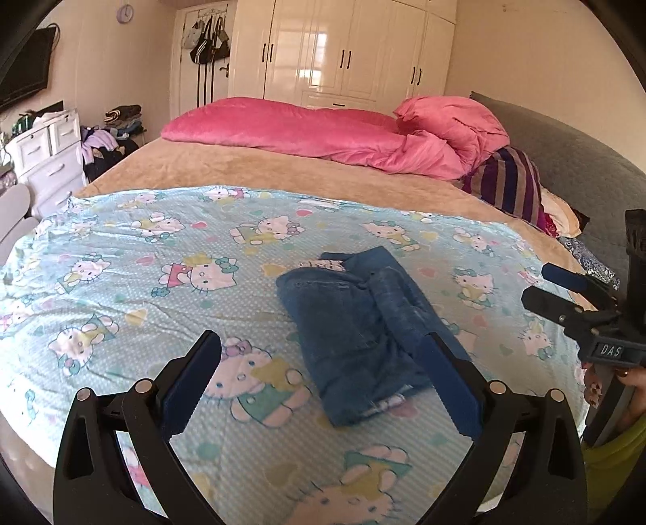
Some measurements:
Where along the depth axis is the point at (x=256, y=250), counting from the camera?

approx. 39.3 cm

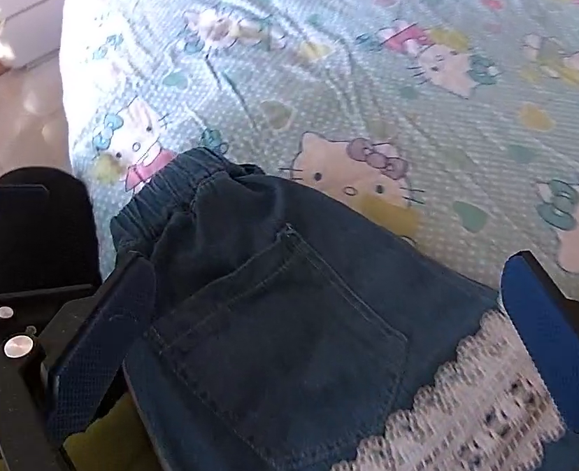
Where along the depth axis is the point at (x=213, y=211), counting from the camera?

approx. 23.0 cm

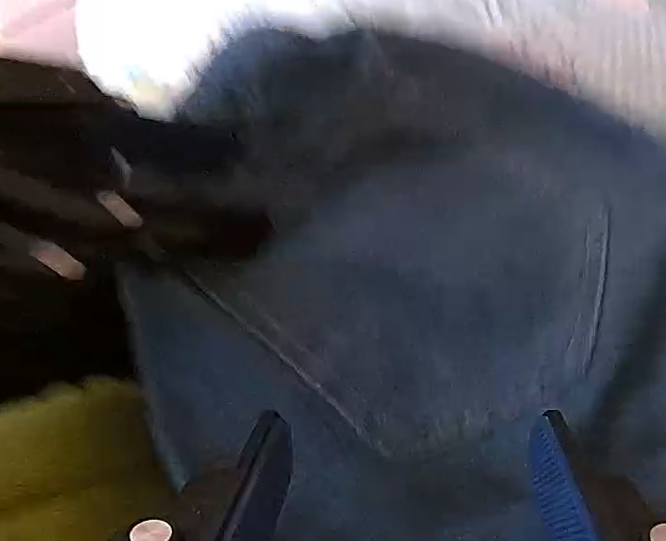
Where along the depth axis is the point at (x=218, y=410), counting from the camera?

approx. 14.7 cm

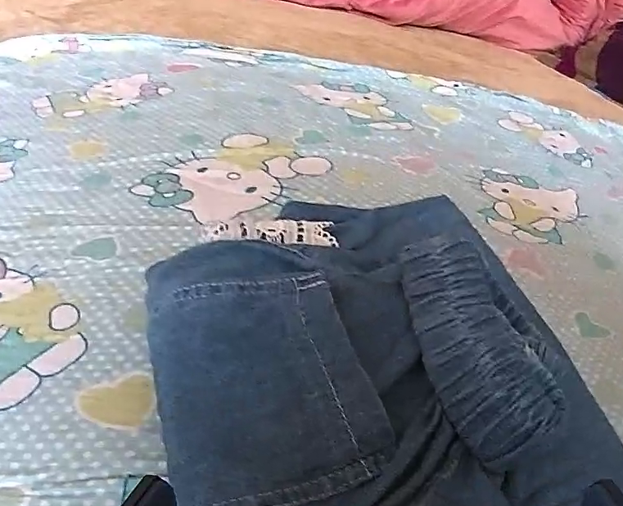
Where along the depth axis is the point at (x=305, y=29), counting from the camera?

approx. 69.3 cm

